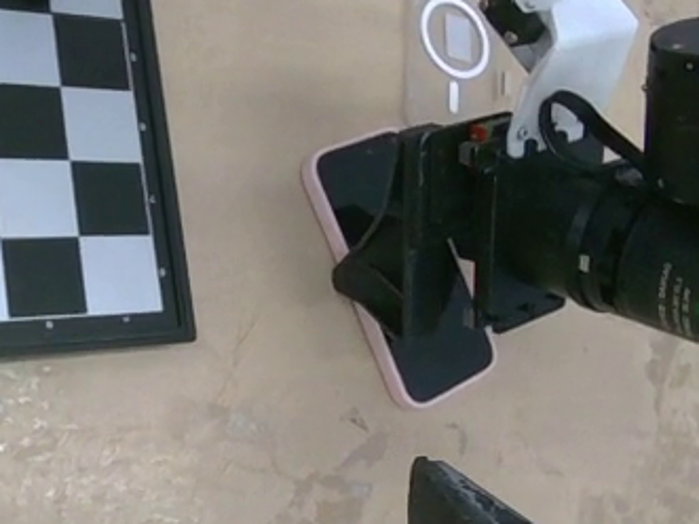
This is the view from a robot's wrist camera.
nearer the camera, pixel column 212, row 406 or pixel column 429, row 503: pixel column 429, row 503
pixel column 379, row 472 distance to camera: 481 mm
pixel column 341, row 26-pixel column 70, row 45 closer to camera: pixel column 70, row 45
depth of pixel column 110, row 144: 414 mm
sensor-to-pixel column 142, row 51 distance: 437 mm
